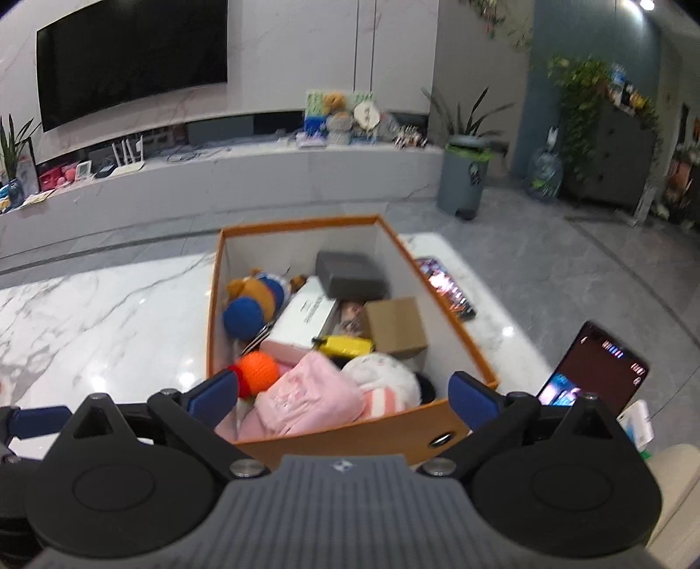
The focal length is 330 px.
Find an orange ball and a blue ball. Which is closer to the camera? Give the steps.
Orange ball: pixel (258, 369), depth: about 29.1 cm
Blue ball: pixel (243, 317), depth: about 32.8 cm
Depths: 29.1 < 32.8
Answer: orange ball
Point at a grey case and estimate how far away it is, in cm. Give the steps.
Location: (350, 272)
Endpoints: (315, 275), (388, 280)
Size in pixels = sqrt((388 - 315)^2 + (280 - 275)^2) = 73 px
Physical size: about 9.4 cm
Distance = focal length * physical size / size in pixels = 330 * 9.4 / 73 = 42.5 cm
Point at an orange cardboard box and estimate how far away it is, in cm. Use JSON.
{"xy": [350, 433], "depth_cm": 20.5}
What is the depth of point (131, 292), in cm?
46.4
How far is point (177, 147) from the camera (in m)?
1.57
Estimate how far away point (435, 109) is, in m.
1.71
